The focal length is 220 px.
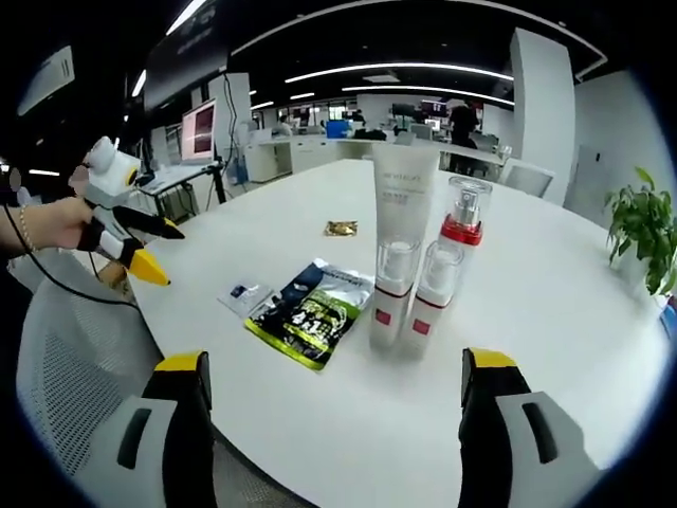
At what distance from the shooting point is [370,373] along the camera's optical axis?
0.198 metres

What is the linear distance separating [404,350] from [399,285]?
9.3cm

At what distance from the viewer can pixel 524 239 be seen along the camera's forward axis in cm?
39.8

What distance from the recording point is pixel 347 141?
245.2 centimetres

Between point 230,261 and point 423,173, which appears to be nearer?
point 423,173

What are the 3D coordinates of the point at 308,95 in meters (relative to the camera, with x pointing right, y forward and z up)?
(-0.678, 4.625, 4.056)

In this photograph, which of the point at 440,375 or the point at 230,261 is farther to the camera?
the point at 230,261

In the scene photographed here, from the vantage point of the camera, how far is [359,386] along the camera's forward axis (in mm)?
187

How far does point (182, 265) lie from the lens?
0.374 meters

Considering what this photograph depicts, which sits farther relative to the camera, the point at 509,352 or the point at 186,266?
the point at 186,266

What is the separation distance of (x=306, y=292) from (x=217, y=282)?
15.6cm

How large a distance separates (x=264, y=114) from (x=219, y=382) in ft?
20.175

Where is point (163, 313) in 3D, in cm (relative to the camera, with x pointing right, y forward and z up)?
(-26.6, 26.4, -9.1)

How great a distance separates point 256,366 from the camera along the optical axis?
0.676ft

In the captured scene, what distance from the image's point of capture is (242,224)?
0.511m

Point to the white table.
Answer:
(529, 349)

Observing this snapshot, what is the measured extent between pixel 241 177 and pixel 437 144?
3310 mm

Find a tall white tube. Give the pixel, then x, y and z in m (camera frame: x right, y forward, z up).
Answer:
[403, 201], at (0.061, 0.188, 0.047)

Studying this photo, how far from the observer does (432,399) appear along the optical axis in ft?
0.539

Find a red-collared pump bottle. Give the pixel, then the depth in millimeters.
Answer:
[462, 228], 166 millimeters
